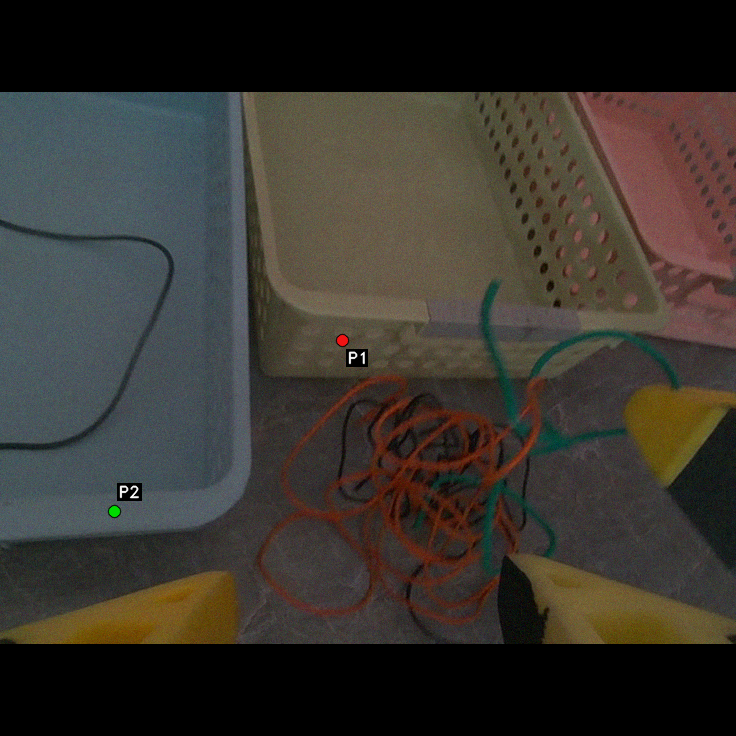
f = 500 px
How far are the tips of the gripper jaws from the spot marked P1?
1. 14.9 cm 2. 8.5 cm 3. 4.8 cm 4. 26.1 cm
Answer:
1
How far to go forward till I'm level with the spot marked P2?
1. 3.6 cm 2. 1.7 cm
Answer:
1
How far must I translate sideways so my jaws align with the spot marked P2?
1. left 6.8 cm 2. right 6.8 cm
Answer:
1
